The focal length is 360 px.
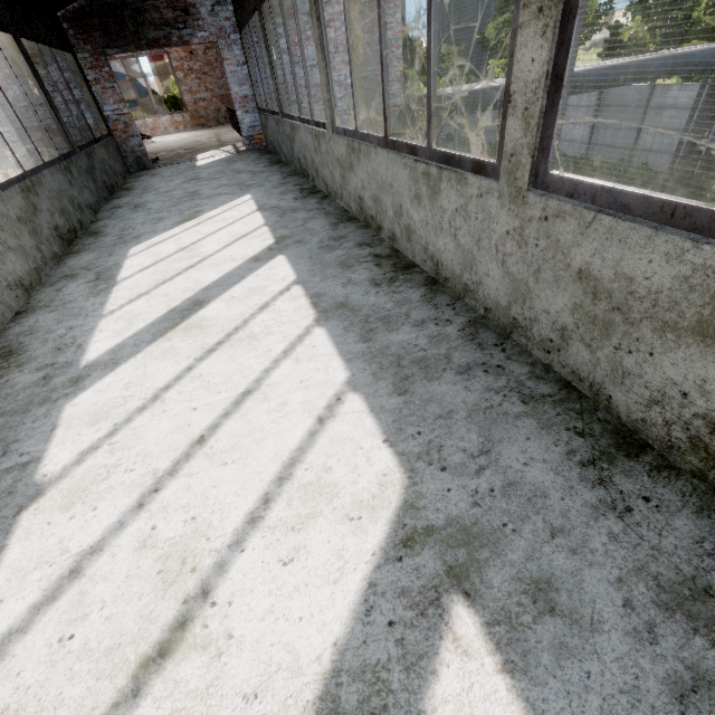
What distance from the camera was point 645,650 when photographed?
99 centimetres

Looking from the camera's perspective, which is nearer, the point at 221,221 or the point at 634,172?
the point at 221,221

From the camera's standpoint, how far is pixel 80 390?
87.2 inches

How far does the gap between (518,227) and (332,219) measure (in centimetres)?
284

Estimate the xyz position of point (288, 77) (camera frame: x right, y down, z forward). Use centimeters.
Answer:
(-172, -700, 894)

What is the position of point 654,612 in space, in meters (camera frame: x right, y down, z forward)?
(0.87, 0.75, 1.05)

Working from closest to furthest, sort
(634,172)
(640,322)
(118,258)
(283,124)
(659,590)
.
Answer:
(659,590) → (640,322) → (118,258) → (283,124) → (634,172)

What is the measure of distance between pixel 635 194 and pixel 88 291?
4.15 metres

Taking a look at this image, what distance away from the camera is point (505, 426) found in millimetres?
1635

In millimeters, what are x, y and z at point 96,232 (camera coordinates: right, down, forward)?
(-3631, -1734, 4977)

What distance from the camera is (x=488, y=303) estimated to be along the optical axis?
2244 millimetres

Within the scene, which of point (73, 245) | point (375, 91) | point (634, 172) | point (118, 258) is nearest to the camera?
point (118, 258)

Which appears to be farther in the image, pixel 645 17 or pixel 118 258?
pixel 645 17

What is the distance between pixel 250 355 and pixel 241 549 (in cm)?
122

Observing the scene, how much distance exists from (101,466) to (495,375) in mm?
2023

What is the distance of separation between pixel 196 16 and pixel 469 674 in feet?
37.4

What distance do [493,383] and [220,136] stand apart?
15024mm

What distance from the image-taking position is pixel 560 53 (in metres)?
1.37

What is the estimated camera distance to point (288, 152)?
6887mm

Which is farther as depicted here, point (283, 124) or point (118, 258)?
point (283, 124)

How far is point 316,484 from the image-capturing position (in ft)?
4.97

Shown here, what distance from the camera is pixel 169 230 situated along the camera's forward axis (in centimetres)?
465

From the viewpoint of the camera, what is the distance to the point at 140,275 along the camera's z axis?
3.57 metres
